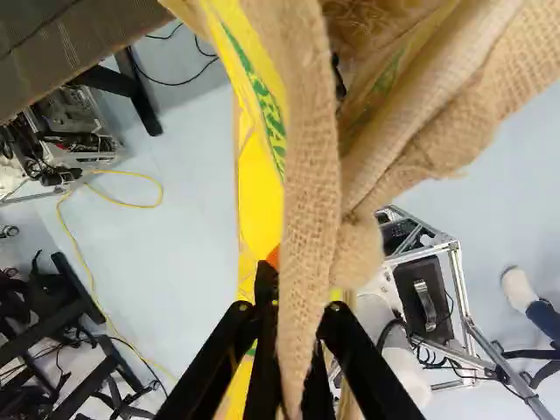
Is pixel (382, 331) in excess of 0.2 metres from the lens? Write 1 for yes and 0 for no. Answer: 1
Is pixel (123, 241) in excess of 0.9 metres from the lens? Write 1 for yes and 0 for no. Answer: 1
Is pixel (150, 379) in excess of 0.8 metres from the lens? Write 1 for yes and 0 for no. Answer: 1
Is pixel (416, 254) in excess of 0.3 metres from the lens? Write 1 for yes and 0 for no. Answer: 1
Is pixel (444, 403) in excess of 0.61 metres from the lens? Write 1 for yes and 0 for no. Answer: 1
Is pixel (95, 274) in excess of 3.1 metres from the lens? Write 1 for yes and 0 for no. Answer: 0
